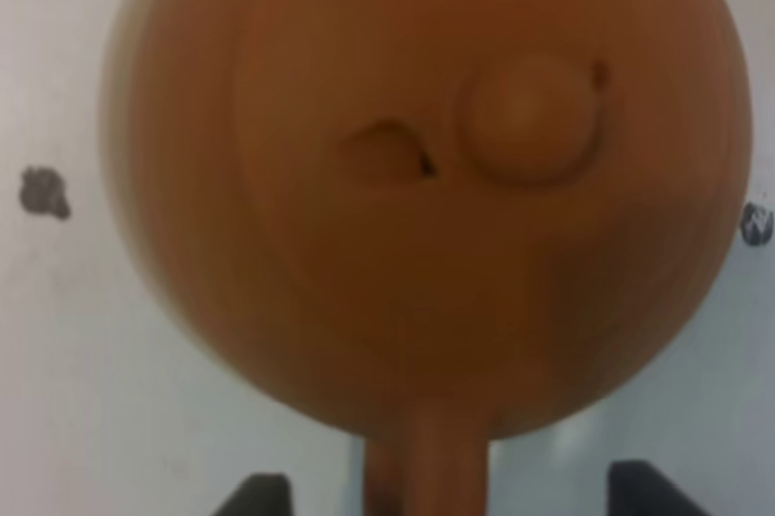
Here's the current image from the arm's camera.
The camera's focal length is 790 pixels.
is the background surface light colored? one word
Yes

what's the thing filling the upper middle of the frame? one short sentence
It's a smooth, rounded orange-brown object with a small knob and a narrow part sticking out toward the bottom.

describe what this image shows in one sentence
A blurry close-up of a round orange-brown object with a knob and a stem-like part, over a pale surface with dark marks, with two dark gripper tips at the bottom edge.

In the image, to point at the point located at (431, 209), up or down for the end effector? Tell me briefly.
Direction: up.

